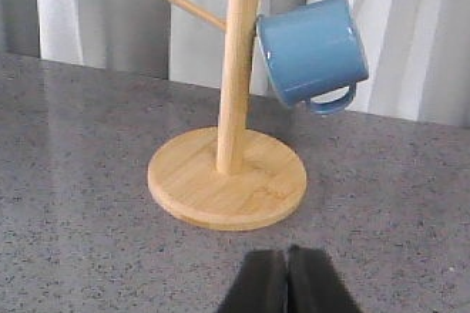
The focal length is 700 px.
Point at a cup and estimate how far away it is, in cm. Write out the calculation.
Pixel: (311, 44)
Opposite edges: (268, 71), (362, 47)
Apparent span = sqrt((362 - 268)**2 + (71 - 47)**2) = 97 px
Physical span ~ 6.8 cm
Depth = focal length * physical span / apparent span = 700 * 6.8 / 97 = 49.1 cm
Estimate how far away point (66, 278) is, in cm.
48.0
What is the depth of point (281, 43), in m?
0.493
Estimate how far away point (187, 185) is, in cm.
56.1
